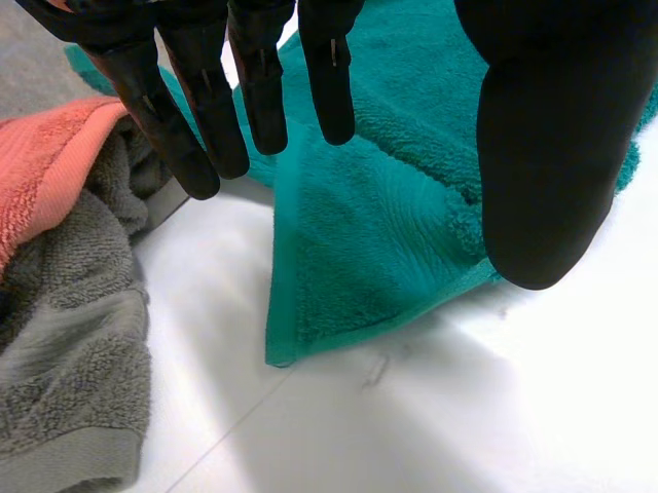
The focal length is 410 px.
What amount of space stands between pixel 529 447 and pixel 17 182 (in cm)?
25.0

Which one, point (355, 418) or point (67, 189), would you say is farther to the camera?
point (67, 189)

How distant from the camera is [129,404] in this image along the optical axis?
186 millimetres

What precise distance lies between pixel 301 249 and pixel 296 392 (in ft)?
0.25

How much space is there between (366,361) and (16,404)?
0.16 metres

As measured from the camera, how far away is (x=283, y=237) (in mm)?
226

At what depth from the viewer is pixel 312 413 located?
0.16m

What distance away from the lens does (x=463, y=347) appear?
0.15 m

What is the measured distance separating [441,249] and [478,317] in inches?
1.53

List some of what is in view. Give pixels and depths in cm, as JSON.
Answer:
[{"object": "towel", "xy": [380, 235], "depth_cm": 20.4}]

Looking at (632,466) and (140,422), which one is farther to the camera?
(140,422)

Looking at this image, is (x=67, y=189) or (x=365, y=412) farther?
(x=67, y=189)

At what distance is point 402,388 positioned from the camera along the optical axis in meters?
0.15

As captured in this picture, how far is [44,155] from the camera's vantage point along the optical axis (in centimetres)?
21.1

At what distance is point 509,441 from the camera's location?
0.424 feet

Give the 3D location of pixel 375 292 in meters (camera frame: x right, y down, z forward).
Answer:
(0.021, 0.019, 0.184)

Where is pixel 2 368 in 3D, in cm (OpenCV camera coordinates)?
(-15.1, 5.5, 18.5)

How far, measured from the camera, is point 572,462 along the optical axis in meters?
0.12
